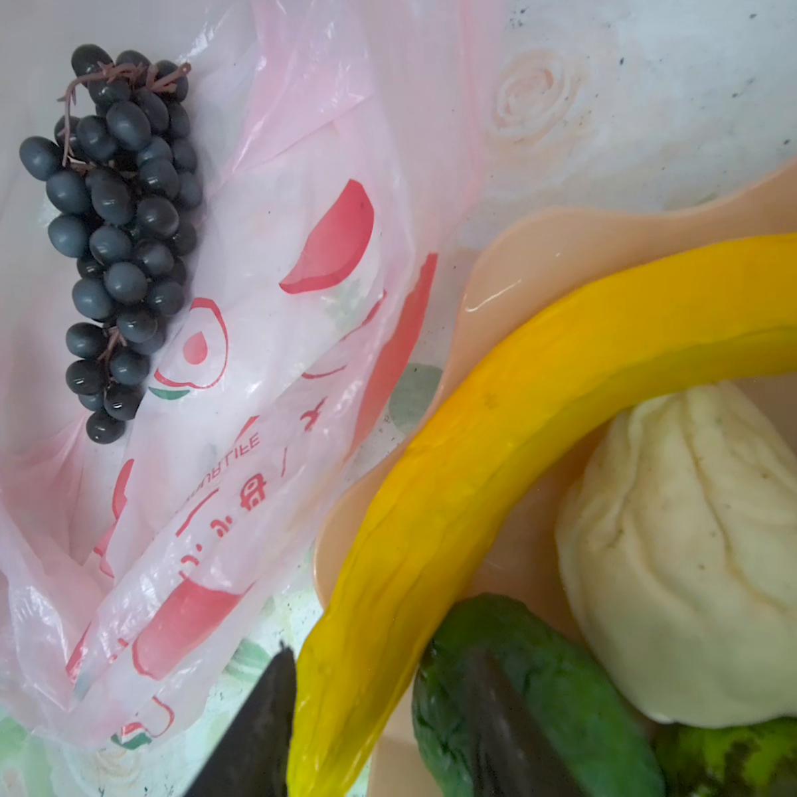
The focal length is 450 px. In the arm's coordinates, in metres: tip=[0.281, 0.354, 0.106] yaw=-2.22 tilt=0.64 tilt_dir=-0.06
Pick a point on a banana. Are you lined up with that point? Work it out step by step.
Banana: at (617, 358)
Going straight down, the gripper lands at: (472, 564)
Offset right in the picture ≈ 0.047 m
Offset up in the picture ≈ 0.065 m
Picture right, in the arm's axes = (cos(yaw), sin(yaw)) = (cos(-2.22), sin(-2.22)) = (-0.605, -0.797)
Picture up, in the arm's axes = (-sin(yaw), cos(yaw)) = (0.797, -0.605)
Move = offset right × picture right + offset up × picture up = 0.047 × (-0.605, -0.797) + 0.065 × (0.797, -0.605) = (0.023, -0.077) m
Target = tip + move = (0.281, 0.354) + (0.023, -0.077) = (0.304, 0.277) m
Length of the move = √(0.023² + (-0.077)²) = 0.080 m
Lined up (within 0.02 m)? 0.080 ≥ 0.02, so no
